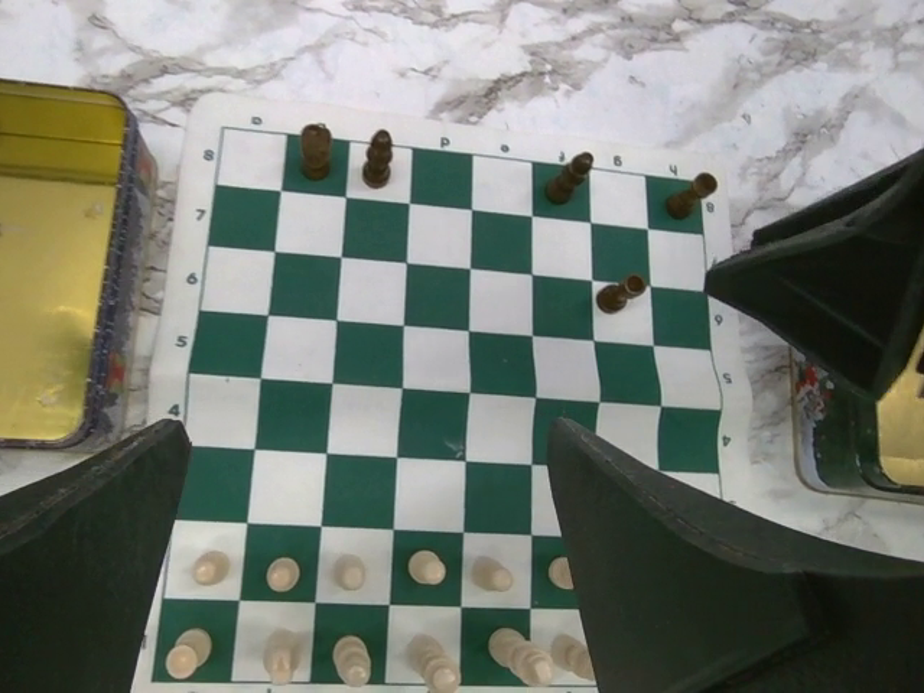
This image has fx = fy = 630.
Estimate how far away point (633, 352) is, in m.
0.362
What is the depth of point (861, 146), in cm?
42.1
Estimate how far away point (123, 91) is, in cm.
35.9
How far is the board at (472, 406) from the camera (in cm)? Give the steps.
Physical size ≈ 33.2 cm
Edge pixels: (150, 391), (746, 420)
Size in the image = √((746 - 150)² + (420 - 391)²) = 597 px
Distance = focal length · physical size / size in the image = 630 · 33.2 / 597 = 35.0 cm
